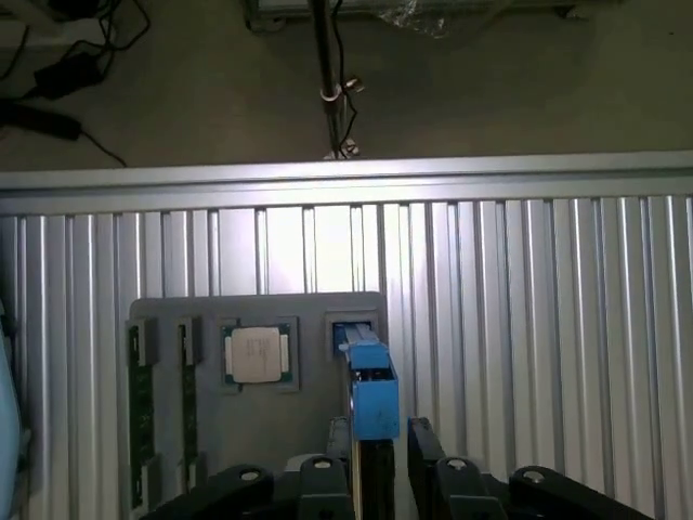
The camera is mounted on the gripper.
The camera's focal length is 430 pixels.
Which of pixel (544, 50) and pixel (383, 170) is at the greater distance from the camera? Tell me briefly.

pixel (544, 50)

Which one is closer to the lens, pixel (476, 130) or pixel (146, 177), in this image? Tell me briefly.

It looks like pixel (146, 177) is nearer.

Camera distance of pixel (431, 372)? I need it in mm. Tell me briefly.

The depth is 344 millimeters.

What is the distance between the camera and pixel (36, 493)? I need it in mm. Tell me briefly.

About 338 millimeters.

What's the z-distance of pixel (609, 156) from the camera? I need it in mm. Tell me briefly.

I'd estimate 350 millimeters.

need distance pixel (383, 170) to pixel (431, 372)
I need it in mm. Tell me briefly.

Approximately 168 millimeters.

